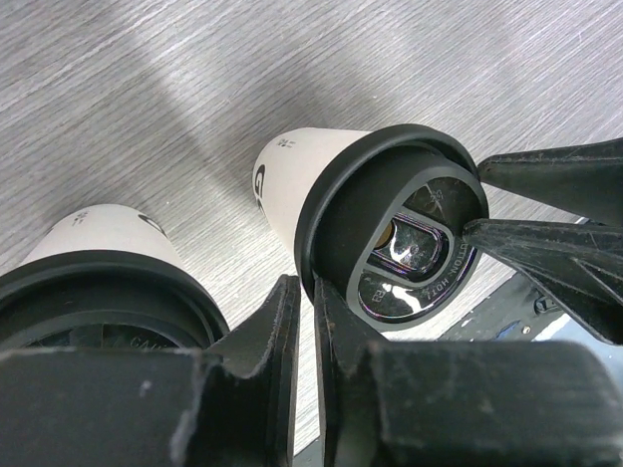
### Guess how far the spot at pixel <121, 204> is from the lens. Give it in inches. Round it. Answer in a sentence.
Seen from the camera, the spot at pixel <121, 204> lies at a depth of 9 in.

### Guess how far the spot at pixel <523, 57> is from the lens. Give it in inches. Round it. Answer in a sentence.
Seen from the camera, the spot at pixel <523, 57> lies at a depth of 12 in.

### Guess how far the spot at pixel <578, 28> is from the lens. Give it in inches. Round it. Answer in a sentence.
Seen from the camera, the spot at pixel <578, 28> lies at a depth of 12 in.

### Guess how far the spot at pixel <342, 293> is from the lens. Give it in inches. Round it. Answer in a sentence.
Seen from the camera, the spot at pixel <342, 293> lies at a depth of 5 in.

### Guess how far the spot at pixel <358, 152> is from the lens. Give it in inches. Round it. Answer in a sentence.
Seen from the camera, the spot at pixel <358, 152> lies at a depth of 5 in.

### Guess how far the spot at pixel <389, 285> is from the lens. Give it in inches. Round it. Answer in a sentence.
Seen from the camera, the spot at pixel <389, 285> lies at a depth of 6 in.

